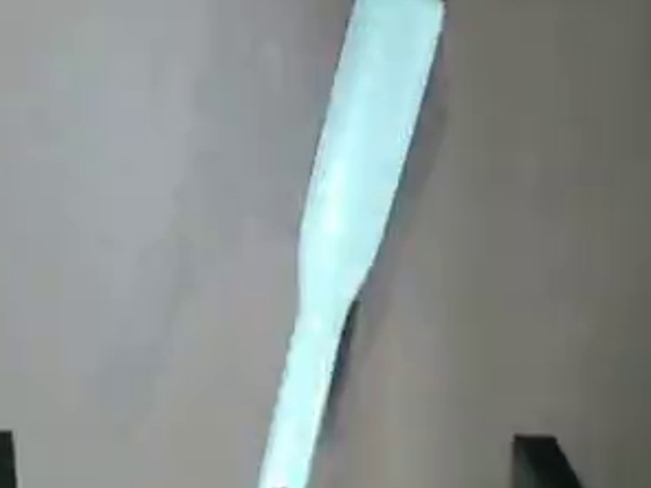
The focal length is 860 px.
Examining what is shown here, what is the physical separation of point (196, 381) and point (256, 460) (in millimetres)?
57

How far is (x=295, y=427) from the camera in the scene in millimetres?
394

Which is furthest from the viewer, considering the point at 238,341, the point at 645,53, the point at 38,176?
the point at 238,341

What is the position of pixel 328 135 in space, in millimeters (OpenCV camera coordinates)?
(1, -47, 365)

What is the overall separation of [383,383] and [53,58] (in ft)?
0.769

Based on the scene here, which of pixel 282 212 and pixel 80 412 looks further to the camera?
pixel 80 412

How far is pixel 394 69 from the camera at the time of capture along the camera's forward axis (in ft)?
1.150

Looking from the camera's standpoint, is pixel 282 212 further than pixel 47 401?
No

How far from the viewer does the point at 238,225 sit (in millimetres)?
426

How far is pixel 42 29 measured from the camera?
1.287ft

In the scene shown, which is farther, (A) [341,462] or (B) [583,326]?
(A) [341,462]

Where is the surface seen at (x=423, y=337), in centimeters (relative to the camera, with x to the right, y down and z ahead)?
(5.0, 4.8, 44.7)

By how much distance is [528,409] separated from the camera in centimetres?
46.1

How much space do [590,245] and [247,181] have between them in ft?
0.567

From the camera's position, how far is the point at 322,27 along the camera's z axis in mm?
389

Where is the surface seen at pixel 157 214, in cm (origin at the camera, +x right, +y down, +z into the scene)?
(-8.4, -1.5, 42.5)

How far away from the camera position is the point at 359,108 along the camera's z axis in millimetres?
356

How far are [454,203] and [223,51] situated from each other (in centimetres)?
13.4

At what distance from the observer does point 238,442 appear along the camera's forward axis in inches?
18.60

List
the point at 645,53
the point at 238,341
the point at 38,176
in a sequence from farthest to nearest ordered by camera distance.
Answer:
the point at 238,341 → the point at 38,176 → the point at 645,53

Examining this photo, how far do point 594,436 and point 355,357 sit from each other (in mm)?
136

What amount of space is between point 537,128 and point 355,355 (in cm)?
14.9

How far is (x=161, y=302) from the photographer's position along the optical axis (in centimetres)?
44.3
